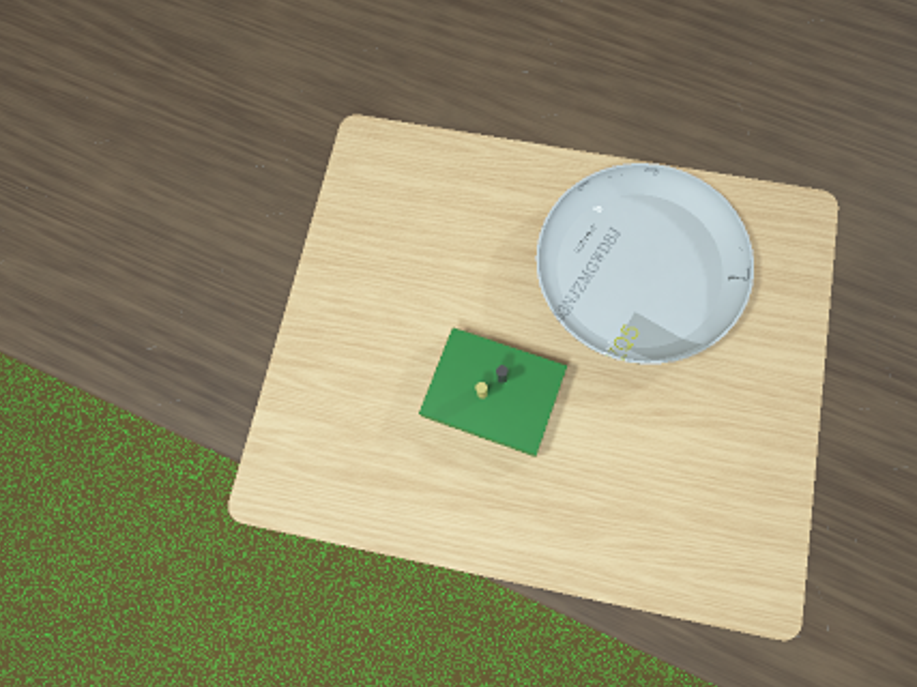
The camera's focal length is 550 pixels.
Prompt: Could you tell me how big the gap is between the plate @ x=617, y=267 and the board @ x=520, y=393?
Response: 1.8 cm

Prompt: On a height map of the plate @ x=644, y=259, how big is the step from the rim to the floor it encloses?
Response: 1.5 cm

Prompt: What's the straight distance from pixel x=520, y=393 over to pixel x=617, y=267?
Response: 12.0 cm

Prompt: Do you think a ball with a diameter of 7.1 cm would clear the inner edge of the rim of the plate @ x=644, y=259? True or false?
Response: true

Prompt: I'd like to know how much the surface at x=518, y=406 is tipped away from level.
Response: 0°

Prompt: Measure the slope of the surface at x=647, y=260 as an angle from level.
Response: 0°

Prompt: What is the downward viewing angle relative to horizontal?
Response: 72°

